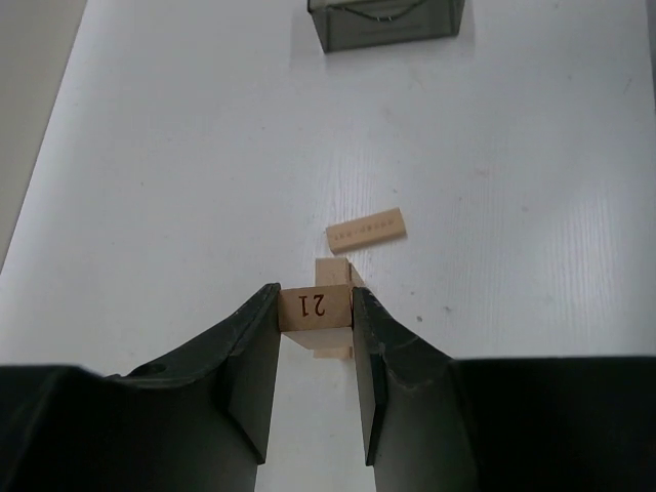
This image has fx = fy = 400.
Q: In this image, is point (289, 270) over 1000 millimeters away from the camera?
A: No
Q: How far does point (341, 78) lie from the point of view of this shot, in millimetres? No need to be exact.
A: 451 millimeters
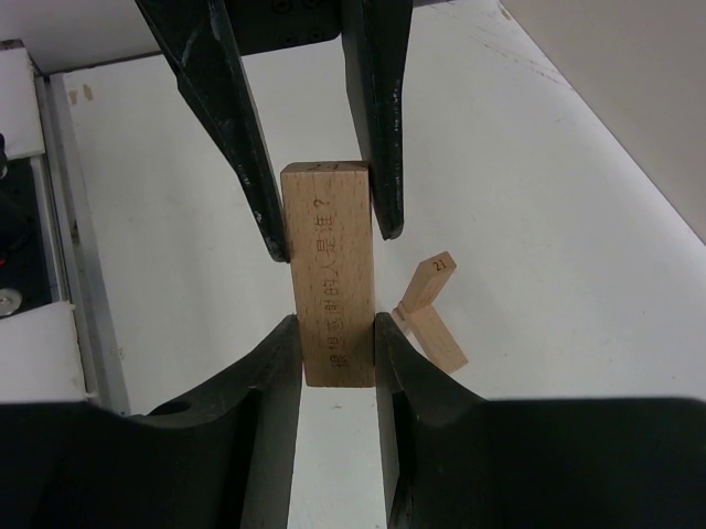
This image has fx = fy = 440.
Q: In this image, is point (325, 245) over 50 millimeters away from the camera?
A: Yes
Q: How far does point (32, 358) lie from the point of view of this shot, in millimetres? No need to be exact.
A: 413 millimeters
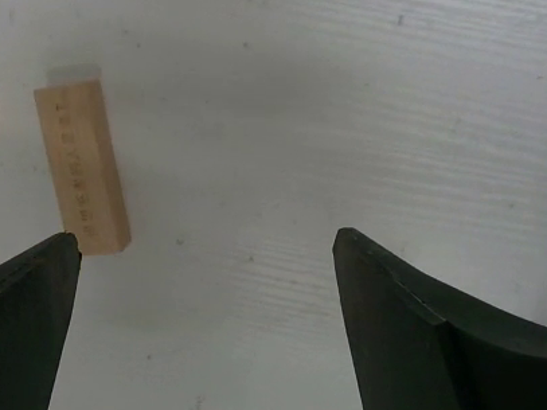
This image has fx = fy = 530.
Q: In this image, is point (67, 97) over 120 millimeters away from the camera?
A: Yes
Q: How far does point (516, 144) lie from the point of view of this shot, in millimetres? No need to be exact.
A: 213 millimeters
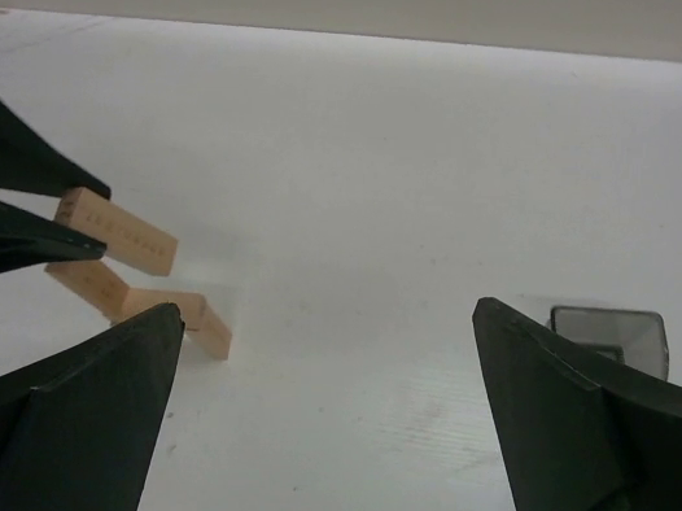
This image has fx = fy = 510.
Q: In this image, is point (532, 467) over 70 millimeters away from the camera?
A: Yes
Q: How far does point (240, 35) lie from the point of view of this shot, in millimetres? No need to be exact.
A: 657 millimeters
